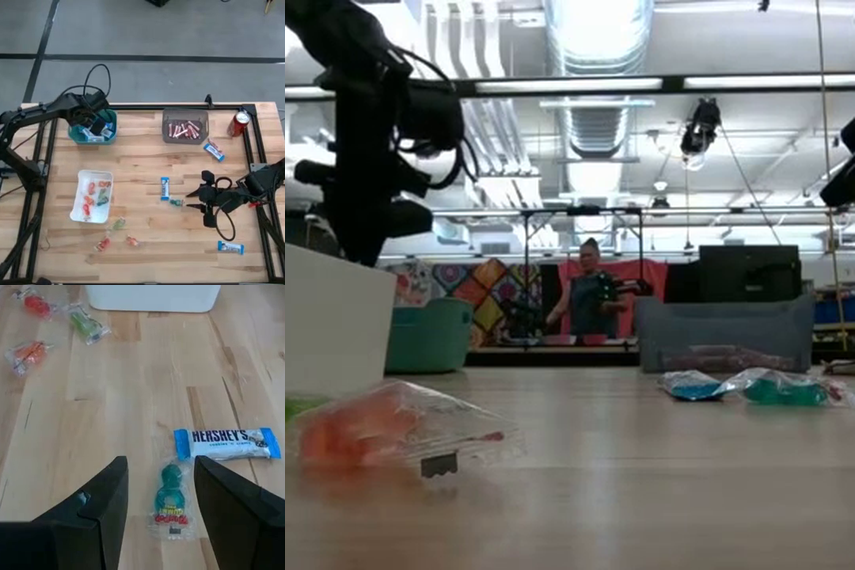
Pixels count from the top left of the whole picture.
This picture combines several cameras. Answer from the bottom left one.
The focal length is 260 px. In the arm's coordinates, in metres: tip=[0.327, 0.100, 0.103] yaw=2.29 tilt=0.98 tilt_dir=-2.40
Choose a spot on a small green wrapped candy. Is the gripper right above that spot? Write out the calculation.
Small green wrapped candy: pixel (170, 499)
Where the gripper would land: (161, 533)
Gap right in the image ≈ 0.008 m
Gap up in the image ≈ 0.024 m
Image right, in the arm's axes = (cos(yaw), sin(yaw)) = (cos(2.29), sin(2.29)) = (-0.659, 0.752)
Image up, in the arm's axes = (-sin(yaw), cos(yaw)) = (-0.752, -0.659)
Move = gap right × image right + gap up × image up = 0.008 × (-0.659, 0.752) + 0.024 × (-0.752, -0.659) = (-0.023, -0.010) m
Goal = tip + move = (0.327, 0.100) + (-0.023, -0.010) = (0.304, 0.090) m
Length of the move = √((-0.023)² + (-0.010)²) = 0.025 m
Lined up (within 0.02 m)? 0.025 ≥ 0.02, so no
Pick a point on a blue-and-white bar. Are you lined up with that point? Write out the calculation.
Blue-and-white bar: pixel (228, 443)
Where the gripper would land: (161, 533)
Gap right in the image ≈ 0.062 m
Gap up in the image ≈ 0.072 m
Image right, in the arm's axes = (cos(yaw), sin(yaw)) = (cos(2.29), sin(2.29)) = (-0.659, 0.752)
Image up, in the arm's axes = (-sin(yaw), cos(yaw)) = (-0.752, -0.659)
Move = gap right × image right + gap up × image up = 0.062 × (-0.659, 0.752) + 0.072 × (-0.752, -0.659) = (-0.095, -0.001) m
Goal = tip + move = (0.327, 0.100) + (-0.095, -0.001) = (0.232, 0.099) m
Length of the move = √((-0.095)² + (-0.001)²) = 0.095 m
Lined up (within 0.02 m)? 0.095 ≥ 0.02, so no
